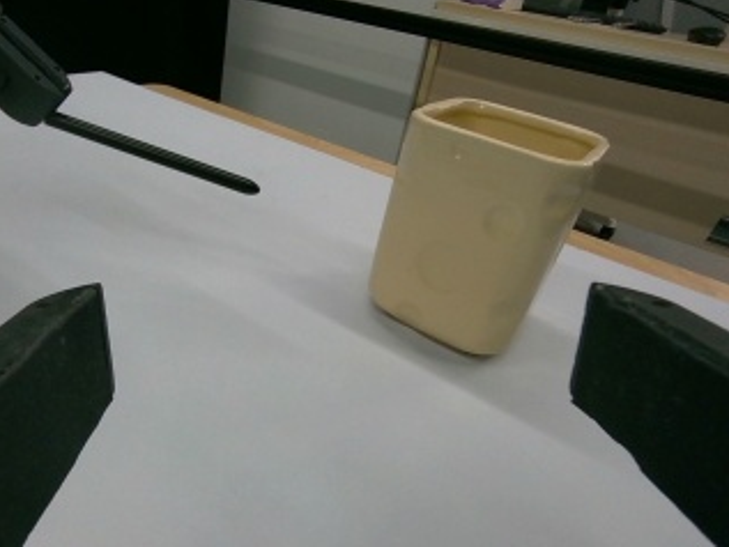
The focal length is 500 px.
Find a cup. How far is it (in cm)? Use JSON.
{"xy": [497, 164], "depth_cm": 20.7}
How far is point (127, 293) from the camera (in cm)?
26.7
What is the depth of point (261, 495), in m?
0.177
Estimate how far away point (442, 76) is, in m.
1.406
